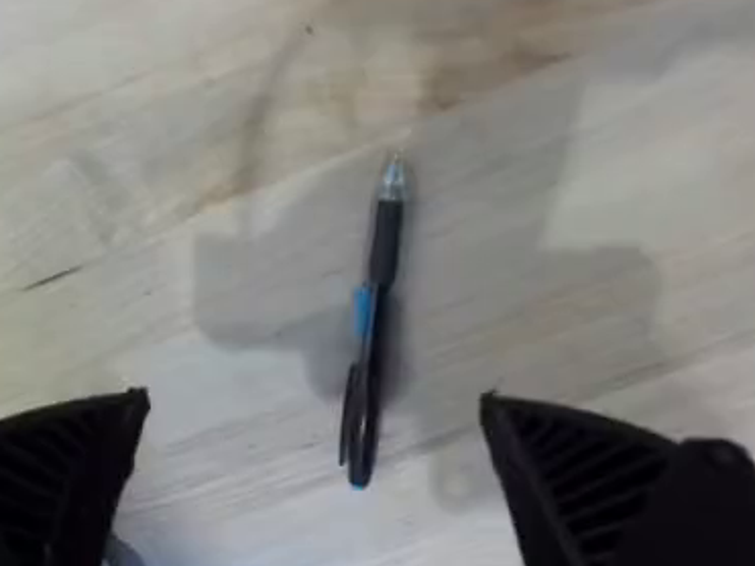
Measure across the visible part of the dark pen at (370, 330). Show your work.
Real size ≈ 14.3 cm
Opposite edges: (351, 483), (392, 155)
Size in pixels = √((392 − 351)² + (483 − 155)²) = 331 px
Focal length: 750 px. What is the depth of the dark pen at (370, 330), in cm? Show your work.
Distance from the camera = focal length × real size / size in pixels = 750 × 14.3 / 331 = 32.4 cm
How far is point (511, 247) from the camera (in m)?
0.310
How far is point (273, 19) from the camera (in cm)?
30.2
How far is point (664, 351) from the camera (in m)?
0.312
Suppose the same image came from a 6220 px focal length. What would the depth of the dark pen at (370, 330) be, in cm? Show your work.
Distance from the camera = focal length × real size / size in pixels = 6220 × 14.3 / 331 = 268.7 cm
